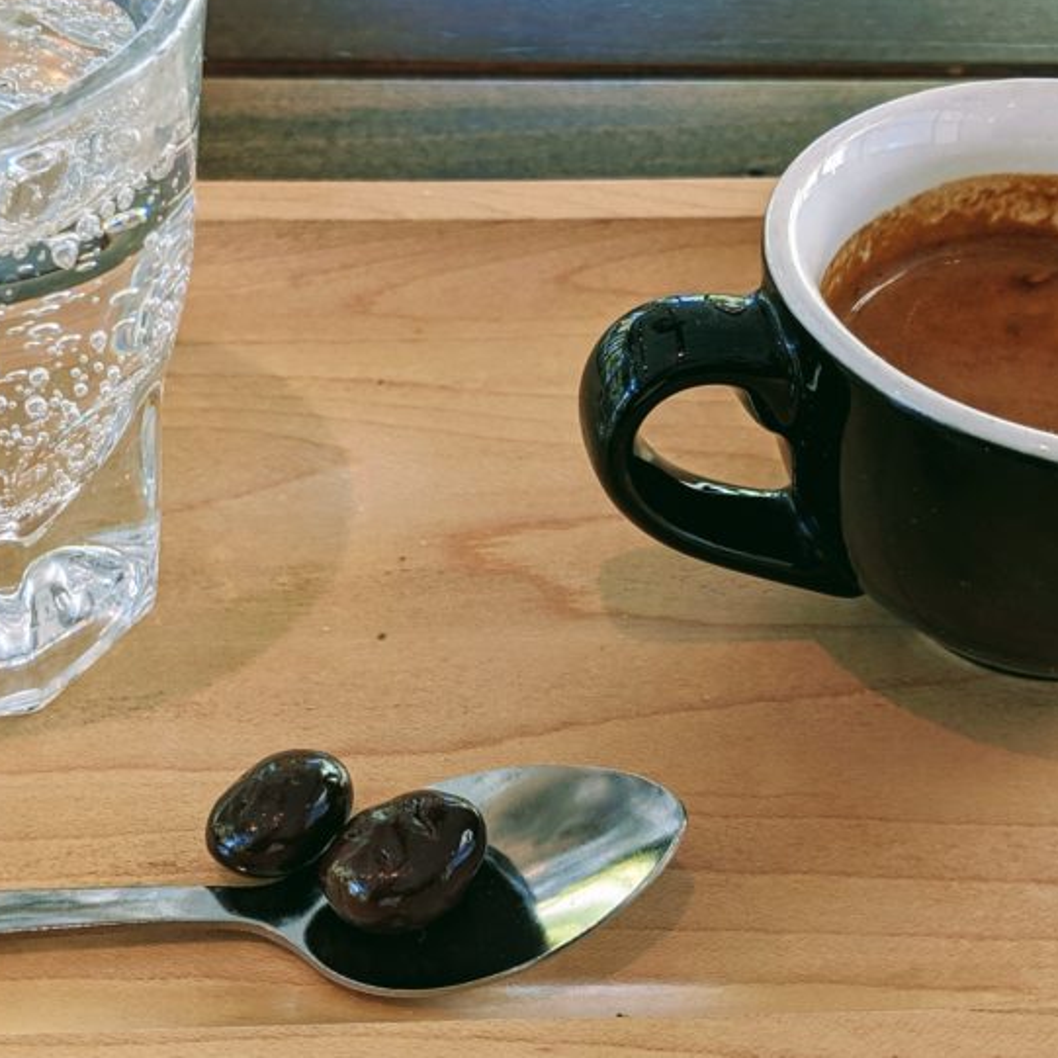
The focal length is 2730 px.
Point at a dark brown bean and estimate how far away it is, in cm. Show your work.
Location: (403, 861)
Edge pixels: (329, 906), (482, 814)
Apparent size = sqrt((482 - 329)**2 + (906 - 814)**2) = 179 px
Actual size ~ 1.8 cm
Depth = focal length * actual size / apparent size = 2730 * 1.8 / 179 = 27.5 cm
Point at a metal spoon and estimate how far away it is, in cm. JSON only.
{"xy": [476, 943], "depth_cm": 28.0}
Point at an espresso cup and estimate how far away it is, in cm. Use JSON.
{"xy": [1004, 482], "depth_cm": 27.4}
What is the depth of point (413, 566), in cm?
32.8
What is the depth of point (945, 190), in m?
0.33
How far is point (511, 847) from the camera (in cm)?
28.9
